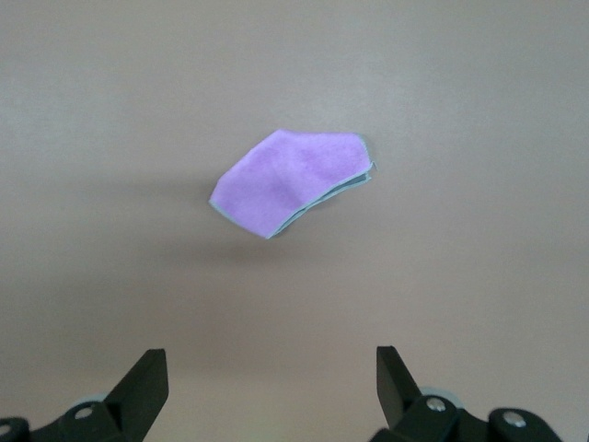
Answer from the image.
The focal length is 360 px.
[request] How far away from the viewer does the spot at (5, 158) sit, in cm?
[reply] 52.2 centimetres.
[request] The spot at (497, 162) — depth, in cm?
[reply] Roughly 52.1 centimetres.
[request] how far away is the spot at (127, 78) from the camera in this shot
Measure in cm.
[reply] Depth: 49.7 centimetres.
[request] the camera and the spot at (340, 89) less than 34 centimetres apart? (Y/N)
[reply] N
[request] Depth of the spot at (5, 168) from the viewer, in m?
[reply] About 0.525 metres.
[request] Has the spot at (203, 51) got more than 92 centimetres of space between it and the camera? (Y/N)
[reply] N
